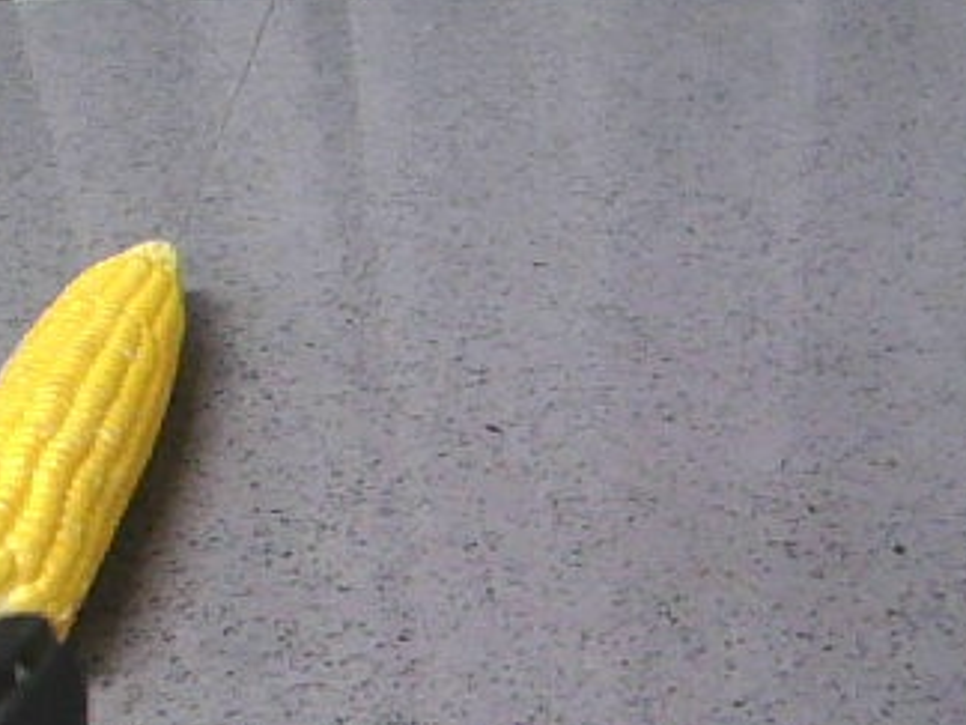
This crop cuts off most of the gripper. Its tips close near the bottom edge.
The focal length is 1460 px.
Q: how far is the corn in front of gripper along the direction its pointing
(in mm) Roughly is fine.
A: 213 millimeters.
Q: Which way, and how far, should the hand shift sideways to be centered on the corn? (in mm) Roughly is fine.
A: Left by 129 millimeters.
